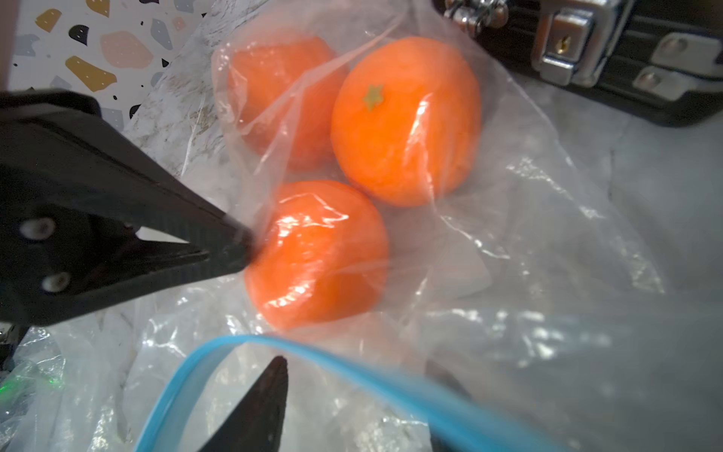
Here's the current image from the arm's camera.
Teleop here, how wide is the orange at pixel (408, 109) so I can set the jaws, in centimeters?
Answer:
6.9
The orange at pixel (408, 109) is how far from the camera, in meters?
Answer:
0.107
